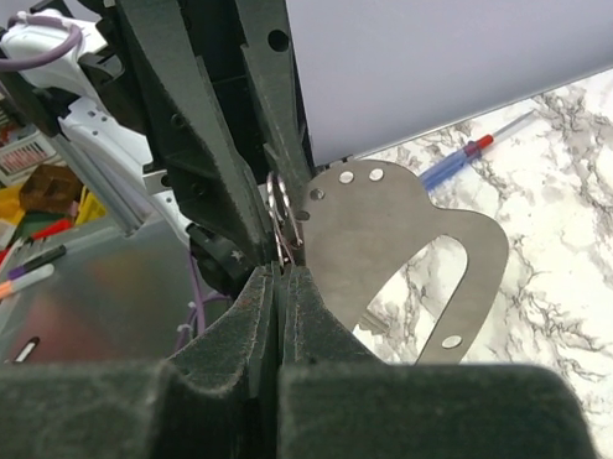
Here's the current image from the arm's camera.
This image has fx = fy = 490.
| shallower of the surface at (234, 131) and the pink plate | not visible |
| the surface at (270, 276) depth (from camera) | 13 cm |
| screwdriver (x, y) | (469, 150) |
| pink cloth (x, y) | not in frame |
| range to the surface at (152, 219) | 83 cm |
